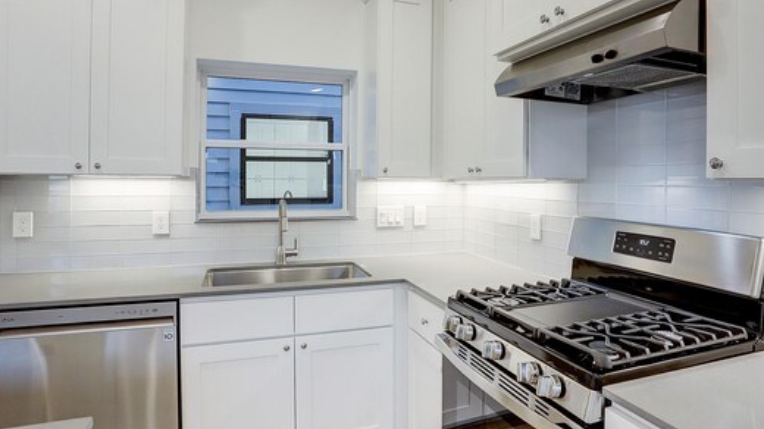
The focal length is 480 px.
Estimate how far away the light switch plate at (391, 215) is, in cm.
289.1
